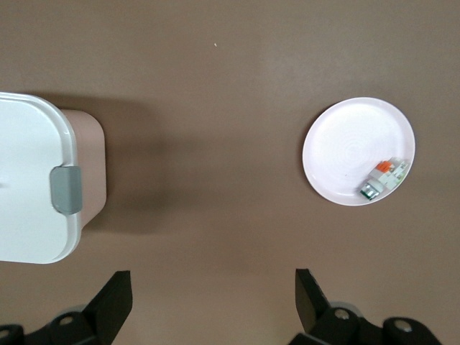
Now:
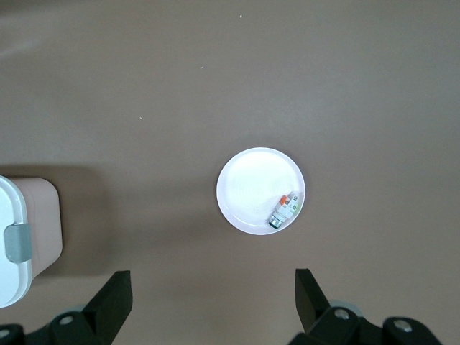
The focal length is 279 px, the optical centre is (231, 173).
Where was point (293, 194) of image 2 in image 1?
[398, 161]
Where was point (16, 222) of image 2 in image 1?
[65, 163]
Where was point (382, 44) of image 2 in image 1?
out of view
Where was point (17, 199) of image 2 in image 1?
[67, 133]
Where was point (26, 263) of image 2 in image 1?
[75, 215]
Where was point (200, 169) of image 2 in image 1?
[284, 119]
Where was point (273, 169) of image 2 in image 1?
[375, 128]
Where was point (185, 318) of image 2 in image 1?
[241, 289]
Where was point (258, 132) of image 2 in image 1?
[365, 78]
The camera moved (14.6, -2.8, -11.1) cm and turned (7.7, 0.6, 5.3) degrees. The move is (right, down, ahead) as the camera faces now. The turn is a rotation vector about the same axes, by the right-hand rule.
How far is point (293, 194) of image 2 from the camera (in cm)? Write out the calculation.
Match in image 1: (398, 161)
Lens distortion: small
With the camera's turn undone = (398, 161) rotated by (-7.7, -0.6, -5.3) degrees = (394, 183)
Parallax in x = 394 − 293 = 101 px
Pixels from centre = 394 − 231 = 163 px
Depth = (focal length × move right − pixels from centre × move ahead) ÷ parallax = (279 × 14.6 − 163 × (-11.1)) ÷ 101 = (4073.4 − (-1809.3)) ÷ 101 = 5882.7 ÷ 101 = 58.2 cm
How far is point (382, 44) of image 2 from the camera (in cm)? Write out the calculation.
Match in image 1: out of view, so can't triangulate
Depth by eye ≈ 55.8 cm
